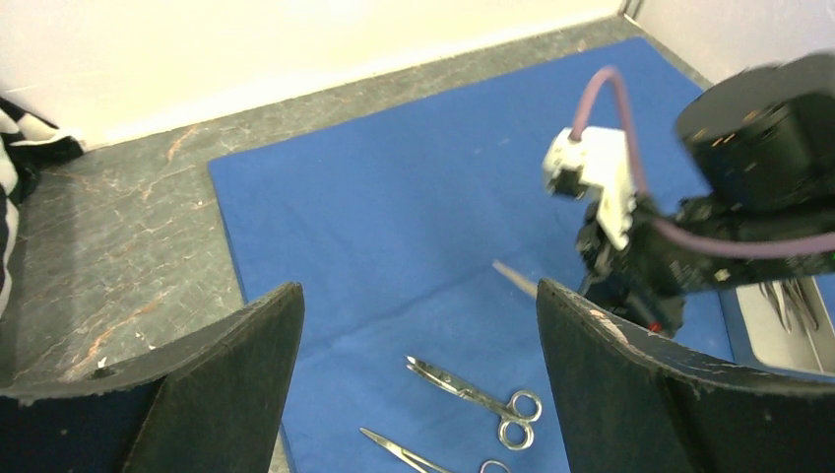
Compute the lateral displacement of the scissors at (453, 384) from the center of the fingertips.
right 30 mm
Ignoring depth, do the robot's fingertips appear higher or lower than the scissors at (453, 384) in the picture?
higher
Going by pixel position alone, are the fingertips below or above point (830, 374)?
above
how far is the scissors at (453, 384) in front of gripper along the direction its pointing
70 mm
